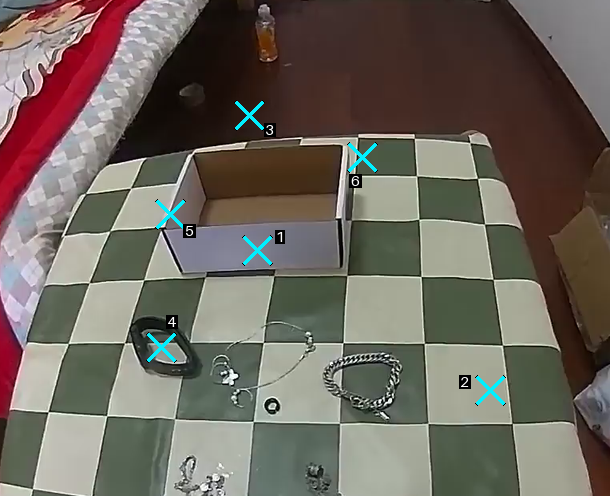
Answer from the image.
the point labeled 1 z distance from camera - 494 mm
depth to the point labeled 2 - 400 mm
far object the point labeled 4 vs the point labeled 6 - the point labeled 6
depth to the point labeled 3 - 1548 mm
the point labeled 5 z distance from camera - 492 mm
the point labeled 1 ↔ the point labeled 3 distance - 1148 mm
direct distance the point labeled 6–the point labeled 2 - 347 mm
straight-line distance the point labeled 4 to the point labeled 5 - 132 mm
